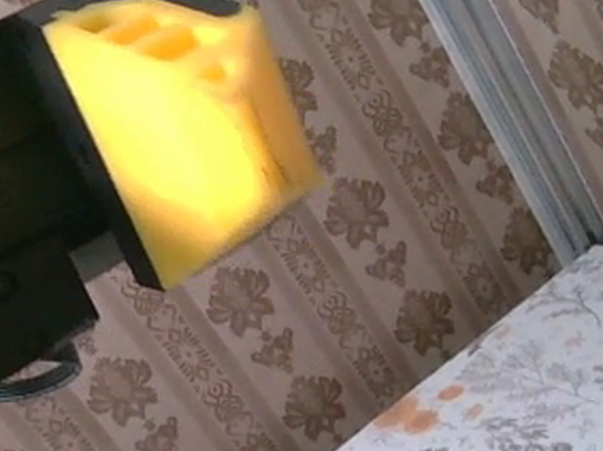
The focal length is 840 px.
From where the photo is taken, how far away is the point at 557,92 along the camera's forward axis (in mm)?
830

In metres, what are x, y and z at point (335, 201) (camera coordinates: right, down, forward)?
(0.030, -0.022, 0.823)

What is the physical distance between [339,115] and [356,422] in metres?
0.306

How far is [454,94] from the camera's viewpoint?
856 millimetres

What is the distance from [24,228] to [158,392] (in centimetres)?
62.5

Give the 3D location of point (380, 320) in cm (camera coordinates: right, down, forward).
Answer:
(7.7, 9.6, 85.3)

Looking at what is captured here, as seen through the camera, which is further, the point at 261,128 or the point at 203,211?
the point at 203,211

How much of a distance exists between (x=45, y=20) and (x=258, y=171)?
7.0 cm

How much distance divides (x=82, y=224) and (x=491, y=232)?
0.740 m

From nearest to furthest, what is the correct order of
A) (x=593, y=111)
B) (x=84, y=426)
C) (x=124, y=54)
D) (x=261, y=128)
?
(x=261, y=128), (x=124, y=54), (x=84, y=426), (x=593, y=111)

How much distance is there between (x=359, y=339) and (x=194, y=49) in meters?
0.724

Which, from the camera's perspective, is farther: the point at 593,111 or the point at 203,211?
the point at 593,111

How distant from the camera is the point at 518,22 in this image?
2.654ft

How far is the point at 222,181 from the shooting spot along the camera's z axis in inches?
5.24

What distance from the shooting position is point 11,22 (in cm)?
17.2

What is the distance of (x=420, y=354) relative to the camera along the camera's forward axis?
874mm

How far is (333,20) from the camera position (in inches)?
31.66

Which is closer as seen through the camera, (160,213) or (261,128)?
(261,128)

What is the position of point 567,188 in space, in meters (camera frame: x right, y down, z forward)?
(0.257, -0.033, 0.881)

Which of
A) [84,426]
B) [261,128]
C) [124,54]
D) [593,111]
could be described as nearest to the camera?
[261,128]

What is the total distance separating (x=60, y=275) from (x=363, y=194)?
66.5 cm

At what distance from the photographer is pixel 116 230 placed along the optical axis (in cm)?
18.3

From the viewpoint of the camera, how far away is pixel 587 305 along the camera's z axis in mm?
772
